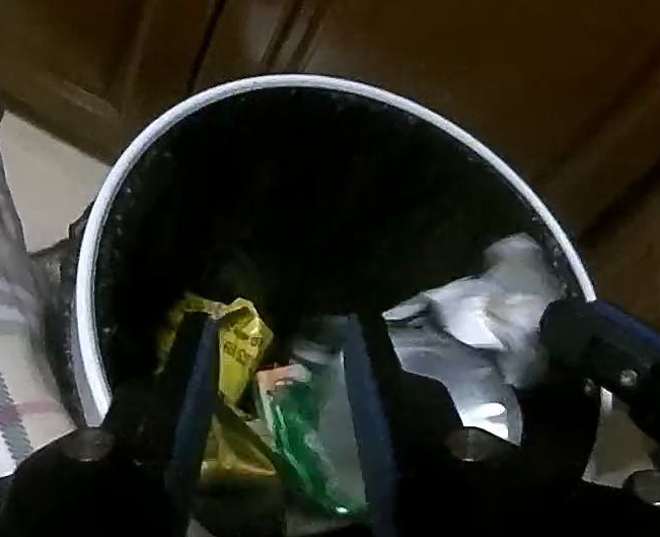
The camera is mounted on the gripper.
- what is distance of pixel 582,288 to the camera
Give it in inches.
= 10
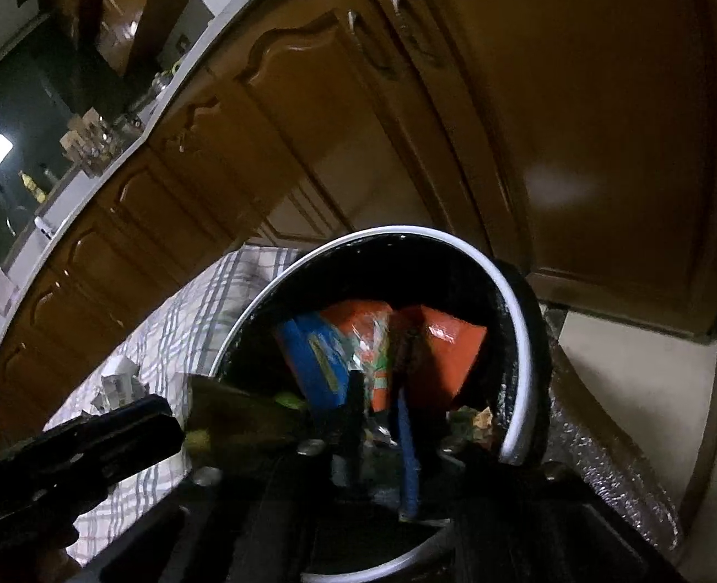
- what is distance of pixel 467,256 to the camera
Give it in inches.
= 6
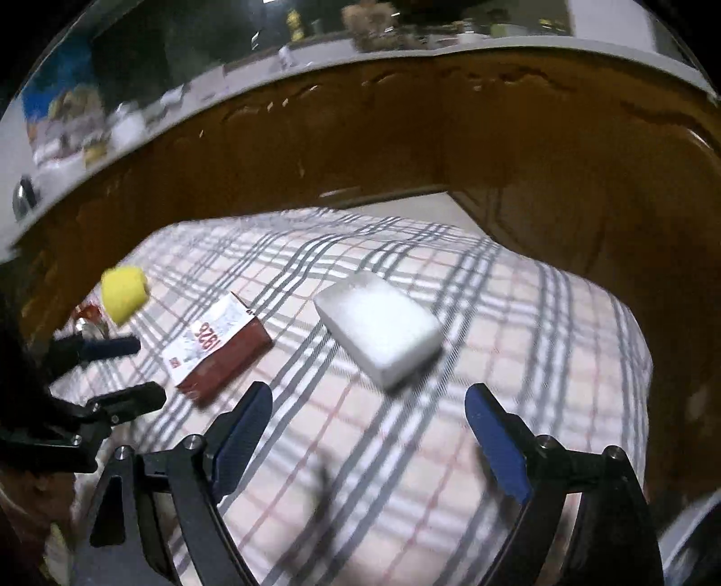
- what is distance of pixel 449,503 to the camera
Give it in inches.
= 4
